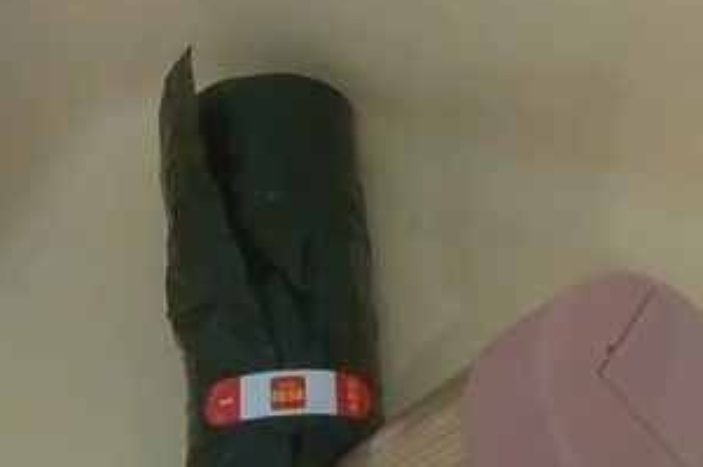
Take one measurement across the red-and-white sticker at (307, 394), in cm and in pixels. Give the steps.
Actual size ≈ 3.6 cm
Opposite edges: (203, 400), (369, 392)
Size in the image = √((369 − 203)² + (400 − 392)²) = 166 px
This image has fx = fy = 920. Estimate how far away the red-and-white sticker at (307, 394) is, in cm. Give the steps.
Depth = focal length × actual size ÷ size in the image = 920 × 3.6 ÷ 166 = 20.0 cm
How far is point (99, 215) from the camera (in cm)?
25.9
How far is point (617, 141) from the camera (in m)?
0.24
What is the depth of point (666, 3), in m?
0.20
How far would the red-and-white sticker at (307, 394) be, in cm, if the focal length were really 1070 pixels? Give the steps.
Depth = focal length × actual size ÷ size in the image = 1070 × 3.6 ÷ 166 = 23.2 cm
